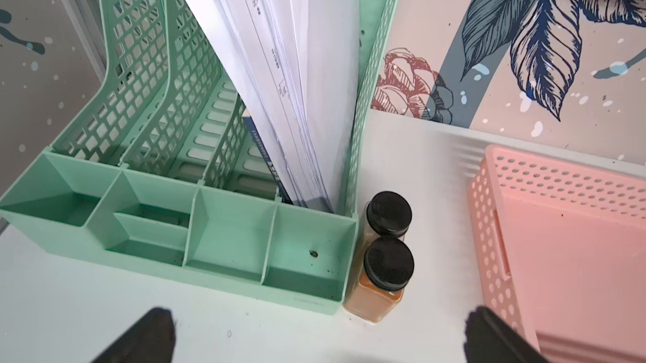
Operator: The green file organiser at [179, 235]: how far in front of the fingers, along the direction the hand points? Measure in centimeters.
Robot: 18.7 cm
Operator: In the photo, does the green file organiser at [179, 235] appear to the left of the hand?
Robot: yes
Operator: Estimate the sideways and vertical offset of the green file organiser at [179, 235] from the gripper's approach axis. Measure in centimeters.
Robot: left: 14.7 cm, then down: 14.1 cm
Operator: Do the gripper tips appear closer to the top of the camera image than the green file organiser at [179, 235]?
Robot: no
